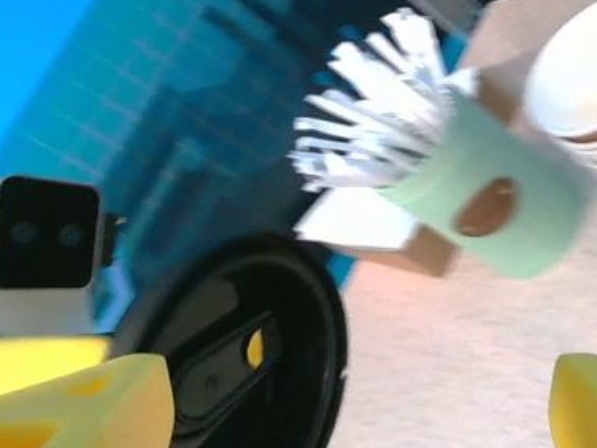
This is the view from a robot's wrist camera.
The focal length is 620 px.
the mint-green cup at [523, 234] offset from gripper (L/R): Right: 13.4 cm.
